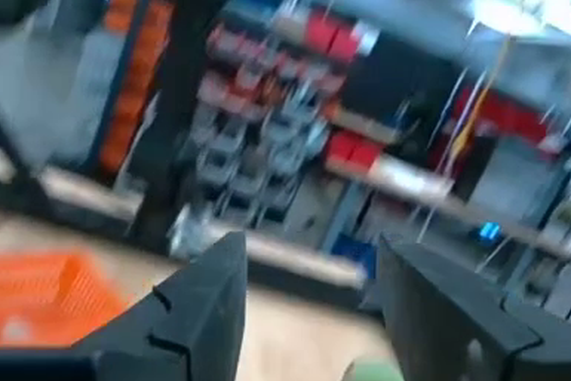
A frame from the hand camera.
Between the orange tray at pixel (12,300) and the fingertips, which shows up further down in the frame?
The orange tray at pixel (12,300) is further down in the frame.
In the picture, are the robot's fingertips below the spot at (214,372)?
No.
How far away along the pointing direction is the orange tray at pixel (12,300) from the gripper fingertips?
28.4 centimetres in the pointing direction.
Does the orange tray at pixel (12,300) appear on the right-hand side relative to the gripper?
No.
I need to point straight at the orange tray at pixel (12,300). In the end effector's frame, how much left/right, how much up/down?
Shift 24.9 centimetres left and 22.0 centimetres down.
